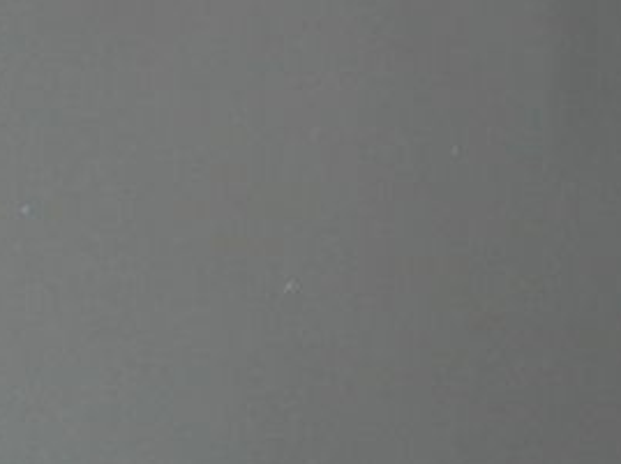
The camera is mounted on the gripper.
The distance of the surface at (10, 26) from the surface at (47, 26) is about 1.1 centimeters.
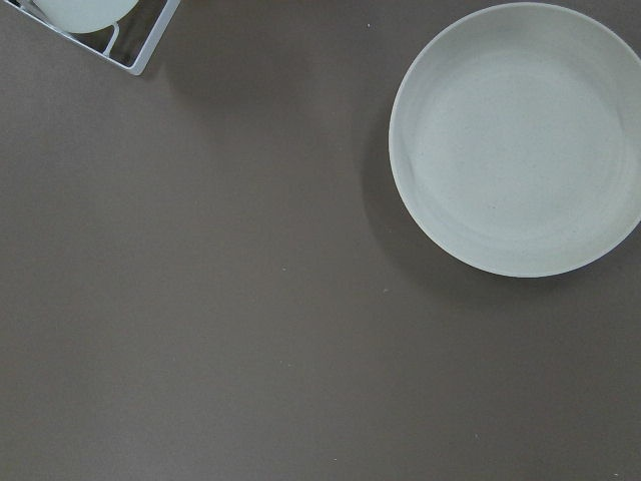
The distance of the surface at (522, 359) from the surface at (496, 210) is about 11.7 centimeters.
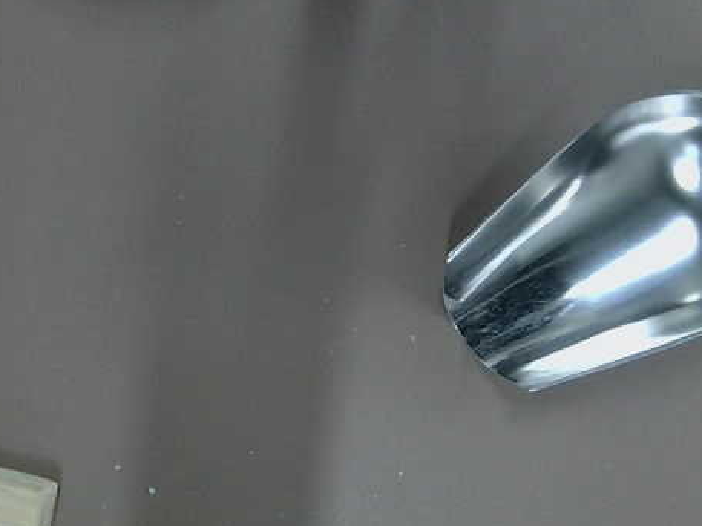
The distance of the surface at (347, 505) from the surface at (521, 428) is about 8.8 centimeters.
